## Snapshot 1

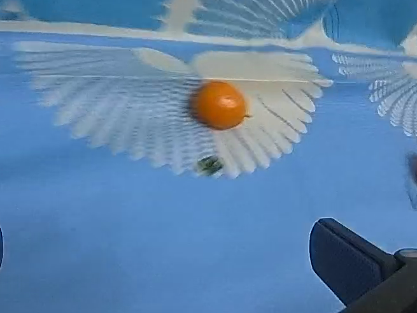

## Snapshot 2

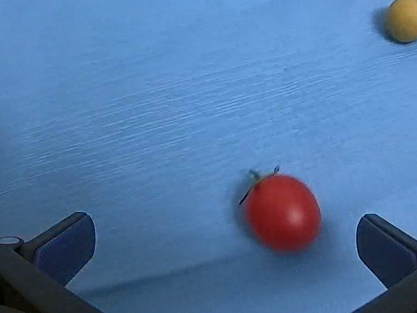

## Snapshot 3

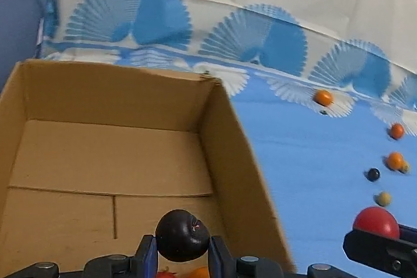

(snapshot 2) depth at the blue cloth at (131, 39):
22 centimetres
